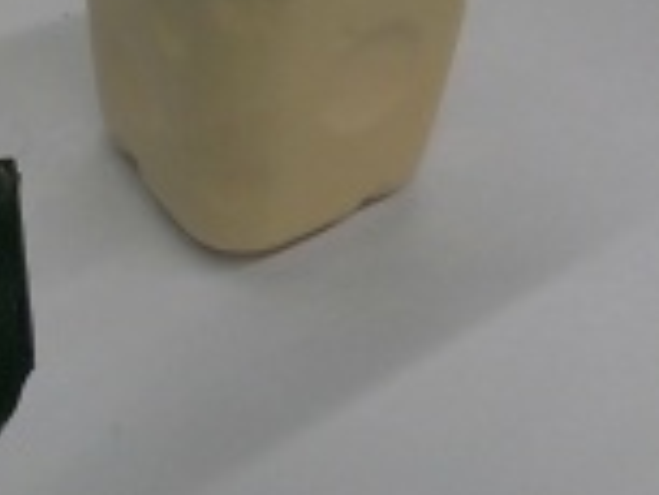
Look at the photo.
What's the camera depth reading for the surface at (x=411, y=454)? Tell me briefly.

It's 23.9 cm away.

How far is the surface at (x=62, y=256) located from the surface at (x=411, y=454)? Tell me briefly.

That's roughly 11.2 cm.

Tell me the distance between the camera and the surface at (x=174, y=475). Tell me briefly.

The surface at (x=174, y=475) sits about 22.8 cm away.

